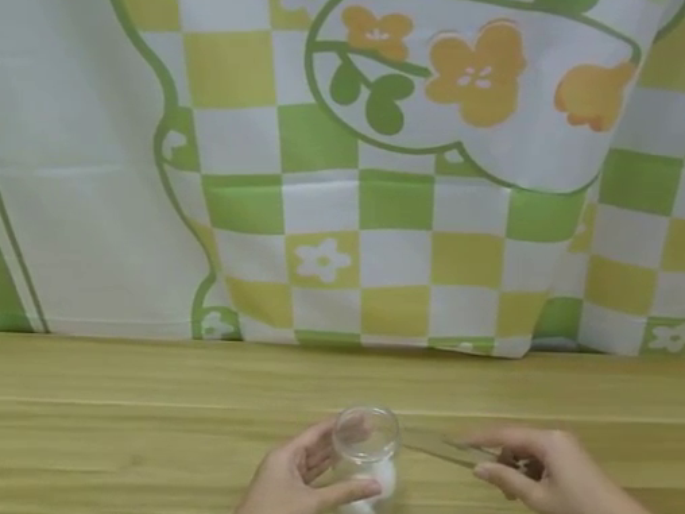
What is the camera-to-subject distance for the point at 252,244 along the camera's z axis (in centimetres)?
65.8

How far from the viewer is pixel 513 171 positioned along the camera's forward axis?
0.587 metres

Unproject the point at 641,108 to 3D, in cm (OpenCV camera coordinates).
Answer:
(27.9, -15.3, 58.4)

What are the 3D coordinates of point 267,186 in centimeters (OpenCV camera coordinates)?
(-7.0, -7.3, 62.2)

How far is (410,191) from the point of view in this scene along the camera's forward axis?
627mm

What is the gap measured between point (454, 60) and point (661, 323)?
0.408 meters

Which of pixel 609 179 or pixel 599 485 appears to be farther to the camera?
pixel 609 179

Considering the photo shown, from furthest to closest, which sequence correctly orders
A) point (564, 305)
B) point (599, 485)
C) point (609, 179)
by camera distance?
point (564, 305), point (609, 179), point (599, 485)

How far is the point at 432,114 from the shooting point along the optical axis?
567 mm

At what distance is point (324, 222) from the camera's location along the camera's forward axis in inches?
25.33

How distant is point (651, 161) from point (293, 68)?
0.349 metres

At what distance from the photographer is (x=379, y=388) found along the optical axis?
70.8 centimetres

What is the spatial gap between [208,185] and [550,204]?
1.044 feet

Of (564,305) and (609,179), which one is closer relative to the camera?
(609,179)

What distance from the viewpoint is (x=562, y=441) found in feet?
1.490

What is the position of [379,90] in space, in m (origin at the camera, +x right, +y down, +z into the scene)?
(0.032, -0.161, 0.567)

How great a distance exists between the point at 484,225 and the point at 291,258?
0.633ft

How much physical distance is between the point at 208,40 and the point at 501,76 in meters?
0.245

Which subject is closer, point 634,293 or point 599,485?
point 599,485

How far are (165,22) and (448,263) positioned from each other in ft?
1.171

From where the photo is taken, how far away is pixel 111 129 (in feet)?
1.962

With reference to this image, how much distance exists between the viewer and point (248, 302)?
72.3cm

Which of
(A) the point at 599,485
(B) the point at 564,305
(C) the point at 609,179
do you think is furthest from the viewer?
(B) the point at 564,305
